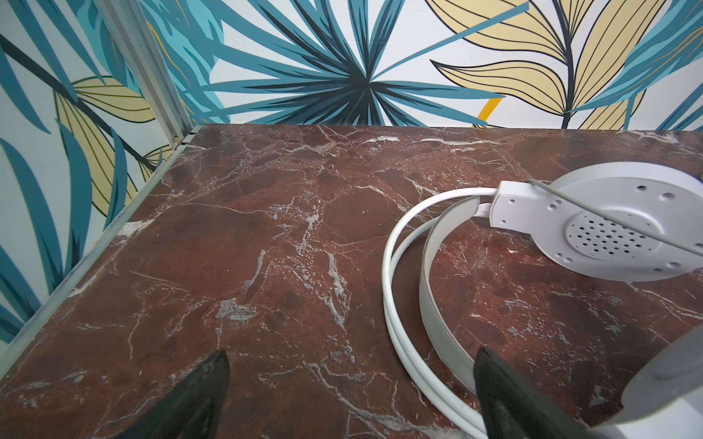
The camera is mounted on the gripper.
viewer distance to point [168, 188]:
293 mm.
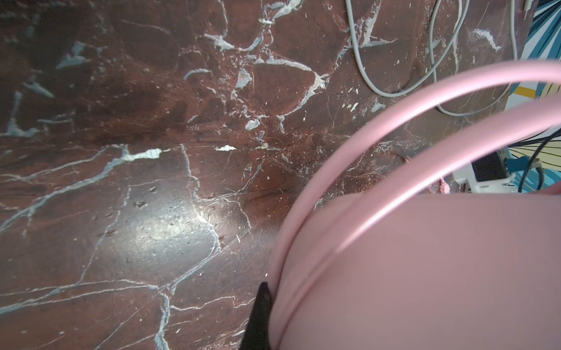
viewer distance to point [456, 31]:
283 mm.
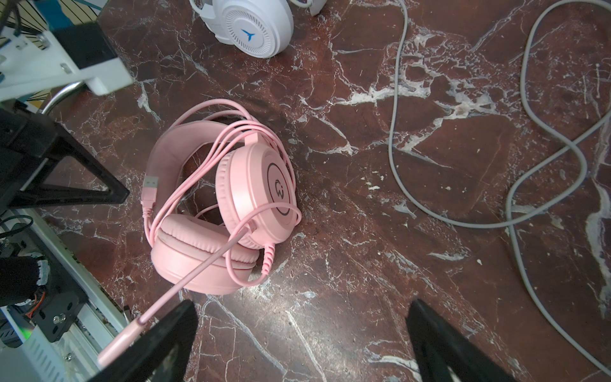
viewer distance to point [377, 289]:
236 mm.
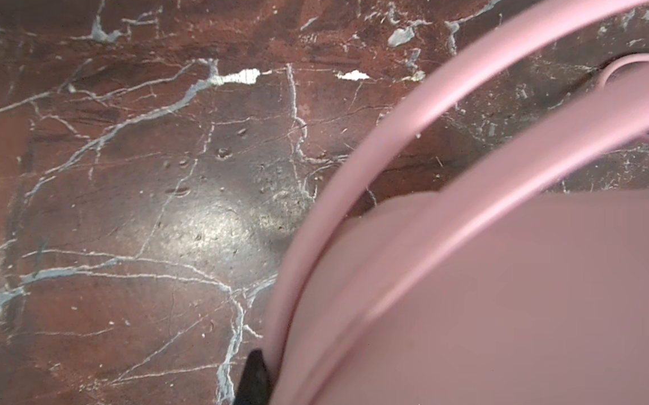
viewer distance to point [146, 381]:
200 mm.
